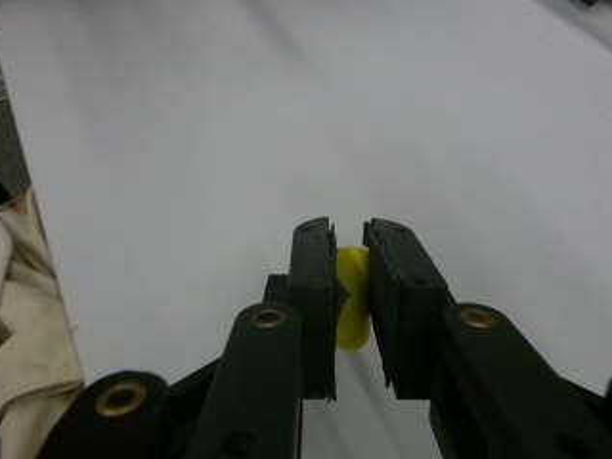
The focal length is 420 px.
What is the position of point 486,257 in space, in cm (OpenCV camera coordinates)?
(5.9, 0.9, 13.4)

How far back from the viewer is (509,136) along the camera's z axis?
0.155m

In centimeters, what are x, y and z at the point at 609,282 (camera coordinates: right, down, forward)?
(9.5, 1.6, 12.7)

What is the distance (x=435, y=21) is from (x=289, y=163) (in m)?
0.099

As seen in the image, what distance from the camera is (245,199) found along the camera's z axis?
0.502ft

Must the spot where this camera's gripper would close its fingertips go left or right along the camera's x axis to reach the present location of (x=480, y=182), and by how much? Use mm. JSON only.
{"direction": "right", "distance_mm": 51}

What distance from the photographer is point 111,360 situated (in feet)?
0.429

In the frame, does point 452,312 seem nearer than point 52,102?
Yes

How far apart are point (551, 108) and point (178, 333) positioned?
160 mm

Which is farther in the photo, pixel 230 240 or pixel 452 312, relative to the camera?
pixel 230 240

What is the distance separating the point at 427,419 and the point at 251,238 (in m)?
0.079

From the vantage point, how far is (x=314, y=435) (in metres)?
0.116

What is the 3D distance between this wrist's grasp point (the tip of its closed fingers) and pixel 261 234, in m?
0.044

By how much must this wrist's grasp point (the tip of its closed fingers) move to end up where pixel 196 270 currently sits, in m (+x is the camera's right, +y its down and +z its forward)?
(-0.049, 0.008, 0.030)

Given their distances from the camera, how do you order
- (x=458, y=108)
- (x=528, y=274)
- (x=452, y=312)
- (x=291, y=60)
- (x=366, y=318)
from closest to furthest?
(x=452, y=312), (x=366, y=318), (x=528, y=274), (x=458, y=108), (x=291, y=60)

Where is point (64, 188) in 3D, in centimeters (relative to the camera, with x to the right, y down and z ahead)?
(-9.4, -1.6, 16.3)

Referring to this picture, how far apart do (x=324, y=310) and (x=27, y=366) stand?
125mm

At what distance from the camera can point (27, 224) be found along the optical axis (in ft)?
0.716

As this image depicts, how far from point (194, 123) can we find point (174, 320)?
8.2 cm

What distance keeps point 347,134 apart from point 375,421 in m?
0.102

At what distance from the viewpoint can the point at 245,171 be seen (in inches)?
6.26

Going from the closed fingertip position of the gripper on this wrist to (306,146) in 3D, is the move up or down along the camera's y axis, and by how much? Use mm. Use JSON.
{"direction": "up", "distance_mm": 39}

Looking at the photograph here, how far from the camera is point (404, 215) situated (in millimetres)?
144

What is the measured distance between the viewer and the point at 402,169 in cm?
15.3

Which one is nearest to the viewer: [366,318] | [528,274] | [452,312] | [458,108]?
[452,312]

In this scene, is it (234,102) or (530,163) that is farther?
(234,102)

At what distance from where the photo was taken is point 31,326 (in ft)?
0.509
